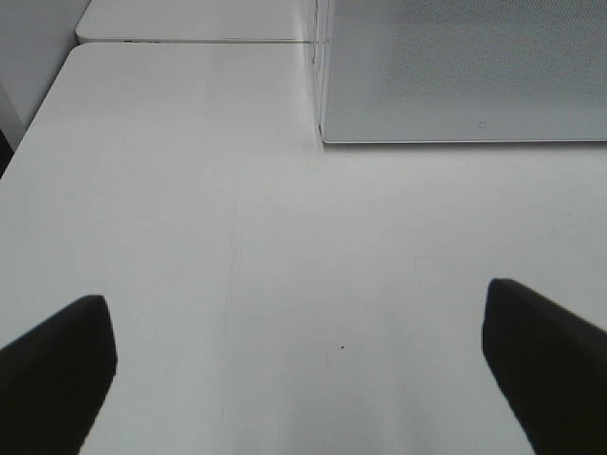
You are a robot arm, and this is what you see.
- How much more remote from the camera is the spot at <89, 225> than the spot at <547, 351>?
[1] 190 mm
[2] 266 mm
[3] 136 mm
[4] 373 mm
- [4] 373 mm
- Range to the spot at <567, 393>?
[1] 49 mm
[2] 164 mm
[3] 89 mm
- [3] 89 mm
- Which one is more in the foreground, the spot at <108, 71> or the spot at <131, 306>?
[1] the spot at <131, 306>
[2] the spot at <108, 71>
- [1] the spot at <131, 306>
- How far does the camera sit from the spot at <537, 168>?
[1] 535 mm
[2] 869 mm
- [1] 535 mm
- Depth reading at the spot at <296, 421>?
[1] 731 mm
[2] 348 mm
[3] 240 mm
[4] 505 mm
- [2] 348 mm
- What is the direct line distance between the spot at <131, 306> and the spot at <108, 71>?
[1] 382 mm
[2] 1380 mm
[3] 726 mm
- [1] 382 mm
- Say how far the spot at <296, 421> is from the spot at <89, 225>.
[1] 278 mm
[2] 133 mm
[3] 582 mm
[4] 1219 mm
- [1] 278 mm
